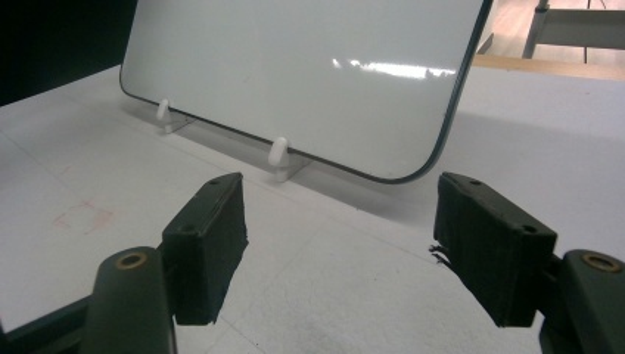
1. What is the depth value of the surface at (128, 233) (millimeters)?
237 mm.
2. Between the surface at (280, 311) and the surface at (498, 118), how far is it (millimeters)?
261 mm.
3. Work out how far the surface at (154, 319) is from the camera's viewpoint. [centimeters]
5.1 cm.
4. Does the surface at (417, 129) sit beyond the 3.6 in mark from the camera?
Yes.
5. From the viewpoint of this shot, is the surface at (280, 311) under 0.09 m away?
No.
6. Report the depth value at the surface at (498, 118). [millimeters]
298 mm.
